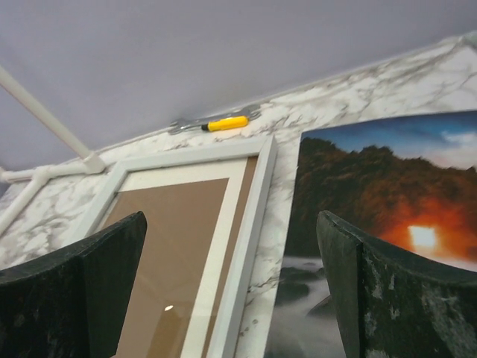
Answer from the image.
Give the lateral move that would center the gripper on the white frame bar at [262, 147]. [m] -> Maybe 0.042 meters to the right.
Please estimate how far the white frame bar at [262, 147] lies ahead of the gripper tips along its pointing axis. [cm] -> 26.0 centimeters from the fingertips.
